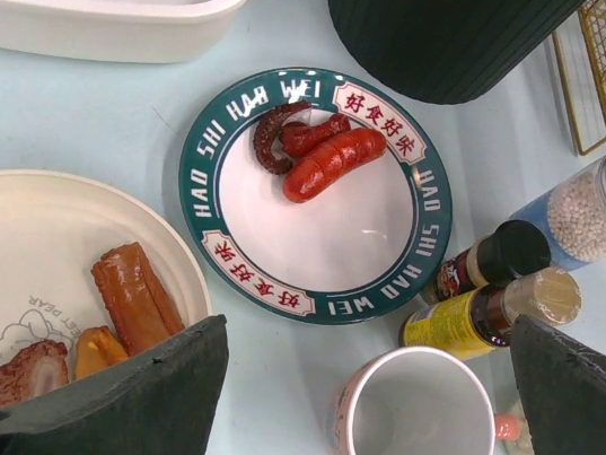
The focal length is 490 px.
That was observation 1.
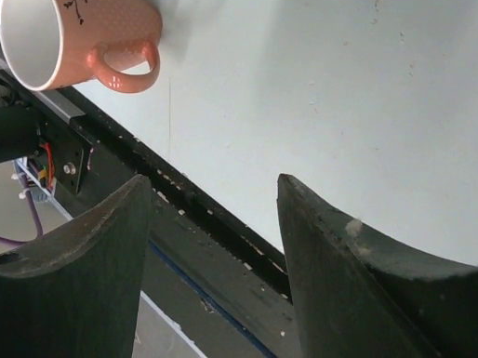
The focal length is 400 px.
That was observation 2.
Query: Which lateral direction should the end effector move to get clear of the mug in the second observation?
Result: Right.
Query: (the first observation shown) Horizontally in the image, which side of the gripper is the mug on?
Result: Right.
